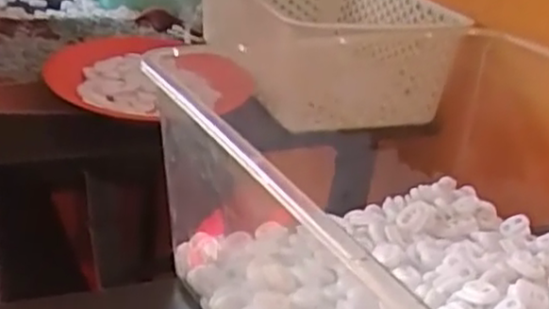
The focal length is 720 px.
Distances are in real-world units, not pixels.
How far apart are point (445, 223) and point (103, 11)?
579 millimetres

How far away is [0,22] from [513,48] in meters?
0.595

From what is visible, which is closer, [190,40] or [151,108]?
[151,108]

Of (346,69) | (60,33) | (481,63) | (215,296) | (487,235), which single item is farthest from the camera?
(60,33)

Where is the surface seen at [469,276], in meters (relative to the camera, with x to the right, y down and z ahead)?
(0.119, 0.074, 0.436)

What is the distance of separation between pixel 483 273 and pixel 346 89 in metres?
0.298

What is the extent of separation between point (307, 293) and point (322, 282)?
17mm

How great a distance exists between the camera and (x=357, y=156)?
0.714 metres

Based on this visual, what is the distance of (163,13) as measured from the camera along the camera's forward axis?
2.903 feet

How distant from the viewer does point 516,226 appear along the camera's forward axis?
1.715 feet

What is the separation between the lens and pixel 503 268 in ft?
1.460

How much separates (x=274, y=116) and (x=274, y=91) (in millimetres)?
34

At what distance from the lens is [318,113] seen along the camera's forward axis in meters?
0.703

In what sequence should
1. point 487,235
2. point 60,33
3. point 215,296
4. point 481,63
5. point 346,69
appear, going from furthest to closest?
point 60,33 > point 346,69 > point 481,63 > point 487,235 > point 215,296

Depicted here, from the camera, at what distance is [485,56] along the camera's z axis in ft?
1.853

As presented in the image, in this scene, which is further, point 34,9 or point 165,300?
point 34,9

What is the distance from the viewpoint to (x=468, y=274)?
17.19 inches

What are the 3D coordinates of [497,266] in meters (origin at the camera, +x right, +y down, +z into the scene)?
(0.140, 0.070, 0.448)

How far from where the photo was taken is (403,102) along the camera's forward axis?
0.723m

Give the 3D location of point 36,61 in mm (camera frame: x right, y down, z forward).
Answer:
(-245, -95, 741)

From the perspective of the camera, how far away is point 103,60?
725 mm

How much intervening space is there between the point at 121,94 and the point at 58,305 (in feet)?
0.987

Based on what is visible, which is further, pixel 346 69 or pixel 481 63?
pixel 346 69
